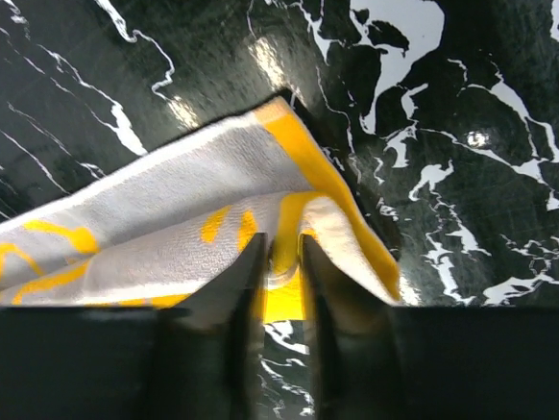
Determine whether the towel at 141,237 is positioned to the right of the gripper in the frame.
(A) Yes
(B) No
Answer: (B) No
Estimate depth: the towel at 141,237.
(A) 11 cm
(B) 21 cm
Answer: (B) 21 cm
